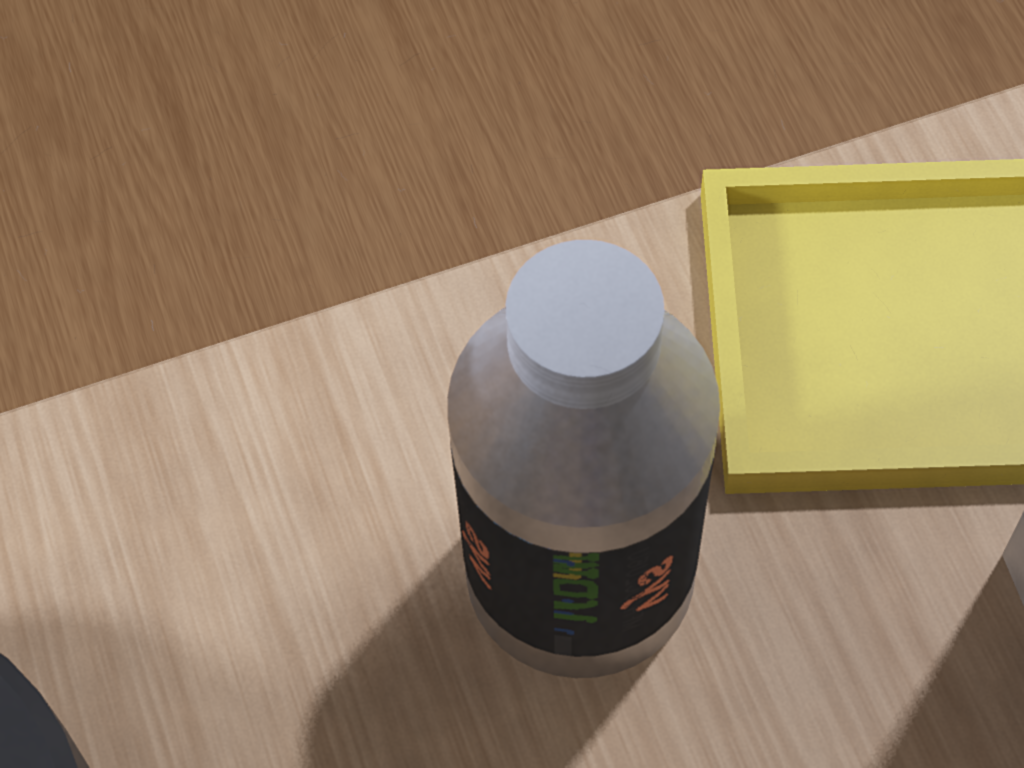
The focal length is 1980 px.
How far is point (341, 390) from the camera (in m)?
0.514
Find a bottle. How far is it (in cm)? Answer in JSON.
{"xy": [582, 462], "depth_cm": 38.9}
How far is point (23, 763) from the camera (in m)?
0.433
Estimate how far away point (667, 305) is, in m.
0.523
